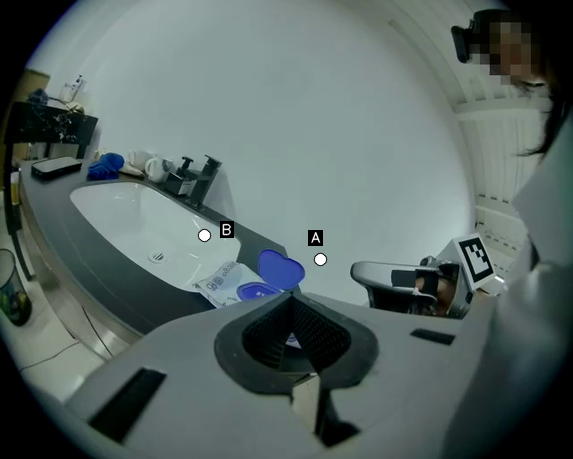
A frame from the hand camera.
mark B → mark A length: 518 millimetres
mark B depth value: 393 millimetres
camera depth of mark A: 648 millimetres
